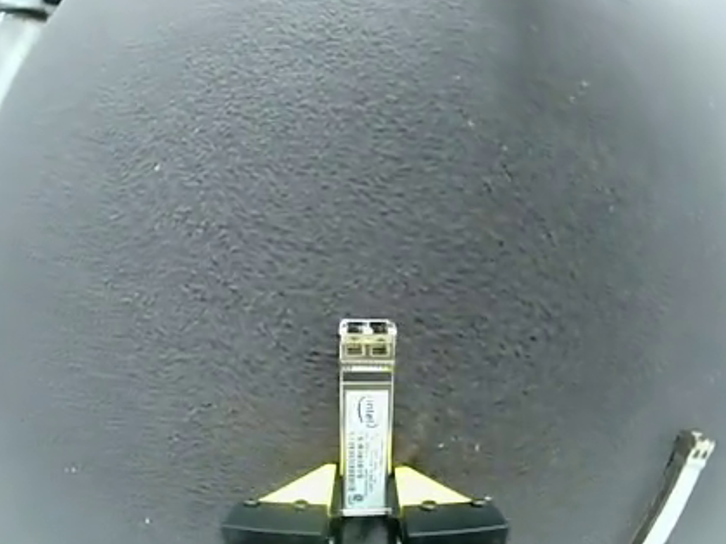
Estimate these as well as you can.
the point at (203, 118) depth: 10.7 centimetres
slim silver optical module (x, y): (366, 409)
